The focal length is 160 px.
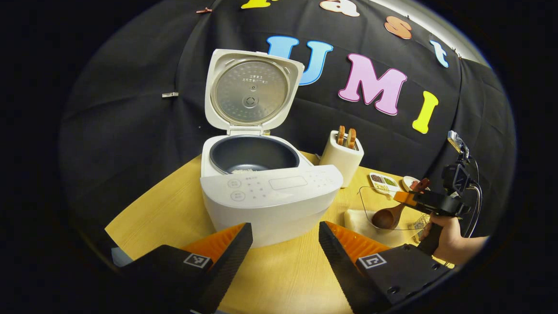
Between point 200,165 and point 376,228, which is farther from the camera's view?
point 200,165

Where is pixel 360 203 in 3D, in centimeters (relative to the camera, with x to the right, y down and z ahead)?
(27.2, 17.9, 44.6)

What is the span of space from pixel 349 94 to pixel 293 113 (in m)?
0.309

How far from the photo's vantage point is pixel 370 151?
75.5 cm

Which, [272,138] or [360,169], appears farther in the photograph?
[360,169]

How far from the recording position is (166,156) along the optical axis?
2.442 ft

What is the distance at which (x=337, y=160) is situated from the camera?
1.577 ft

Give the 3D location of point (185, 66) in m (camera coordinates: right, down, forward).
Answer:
(-0.543, -0.583, 0.611)

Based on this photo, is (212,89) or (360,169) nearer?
(212,89)

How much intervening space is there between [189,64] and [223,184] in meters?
0.892

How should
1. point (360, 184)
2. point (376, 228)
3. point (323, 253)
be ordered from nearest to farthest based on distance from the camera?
point (323, 253)
point (376, 228)
point (360, 184)

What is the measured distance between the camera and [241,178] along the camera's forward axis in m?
0.197

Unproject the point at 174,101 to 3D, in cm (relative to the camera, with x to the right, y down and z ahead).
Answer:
(-60.6, -36.2, 68.7)

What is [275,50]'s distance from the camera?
23.48 inches

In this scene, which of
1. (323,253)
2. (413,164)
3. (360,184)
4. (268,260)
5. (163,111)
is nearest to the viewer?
(268,260)

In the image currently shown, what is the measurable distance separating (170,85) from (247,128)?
2.192 ft

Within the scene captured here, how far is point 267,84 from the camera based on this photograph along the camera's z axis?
1.169ft

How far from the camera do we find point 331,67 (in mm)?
596

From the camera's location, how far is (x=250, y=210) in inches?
6.49

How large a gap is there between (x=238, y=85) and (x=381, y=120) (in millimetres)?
724

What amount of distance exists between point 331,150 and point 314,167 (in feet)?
0.857

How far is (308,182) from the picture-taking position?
8.59 inches

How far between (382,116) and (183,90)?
1.112 meters
